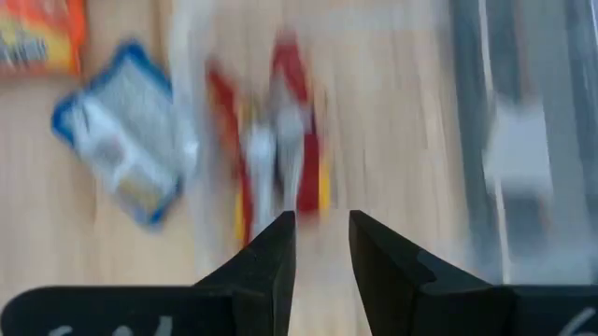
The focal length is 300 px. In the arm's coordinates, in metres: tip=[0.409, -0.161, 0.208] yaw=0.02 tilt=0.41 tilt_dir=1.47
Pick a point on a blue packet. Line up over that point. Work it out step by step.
Blue packet: at (115, 121)
Spot straight below the gripper: (305, 205)
Gap right in the image ≈ -0.176 m
Gap up in the image ≈ 0.073 m
Image right, in the arm's axes = (cos(yaw), sin(yaw)) = (cos(0.02), sin(0.02)) = (1.000, 0.020)
Image up, in the arm's axes = (-sin(yaw), cos(yaw)) = (-0.020, 1.000)
Move = gap right * image right + gap up * image up = -0.176 * (1.000, 0.020) + 0.073 * (-0.020, 1.000) = (-0.177, 0.069) m
New position = tip + move = (0.409, -0.161) + (-0.177, 0.069) = (0.232, -0.092) m
Distance to move = sqrt((-0.177)^2 + 0.069^2) = 0.190 m
Lined up before the move (within 0.02 m)? 0.190 >= 0.02, so no
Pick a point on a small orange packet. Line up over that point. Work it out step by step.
Small orange packet: at (42, 23)
Spot straight below the gripper: (305, 205)
Gap right in the image ≈ -0.237 m
Gap up in the image ≈ 0.160 m
Image right, in the arm's axes = (cos(yaw), sin(yaw)) = (cos(0.02), sin(0.02)) = (1.000, 0.020)
Image up, in the arm's axes = (-sin(yaw), cos(yaw)) = (-0.020, 1.000)
Move = gap right * image right + gap up * image up = -0.237 * (1.000, 0.020) + 0.160 * (-0.020, 1.000) = (-0.240, 0.155) m
New position = tip + move = (0.409, -0.161) + (-0.240, 0.155) = (0.169, -0.006) m
Distance to move = sqrt((-0.240)^2 + 0.155^2) = 0.286 m
Lined up before the move (within 0.02 m)? 0.286 >= 0.02, so no
